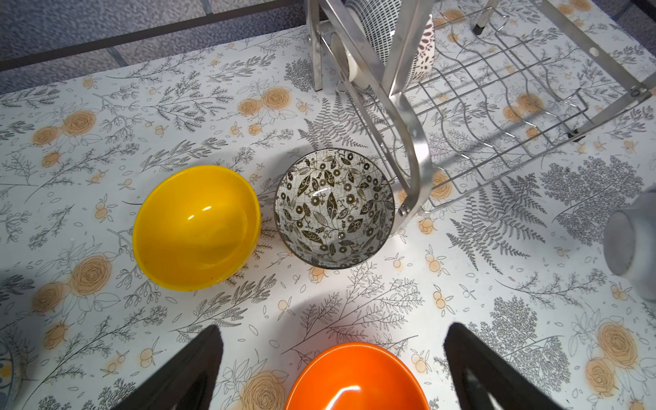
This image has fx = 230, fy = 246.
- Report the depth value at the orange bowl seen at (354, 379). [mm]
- Roughly 213 mm from the viewpoint.
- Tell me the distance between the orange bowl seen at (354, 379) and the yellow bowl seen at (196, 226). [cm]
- 21.5 cm or so.
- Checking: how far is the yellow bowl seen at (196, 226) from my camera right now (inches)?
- Around 9.9 in.
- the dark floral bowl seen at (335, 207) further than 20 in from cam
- No.
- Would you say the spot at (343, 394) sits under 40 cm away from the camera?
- Yes.
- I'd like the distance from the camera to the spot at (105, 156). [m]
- 0.297 m from the camera.
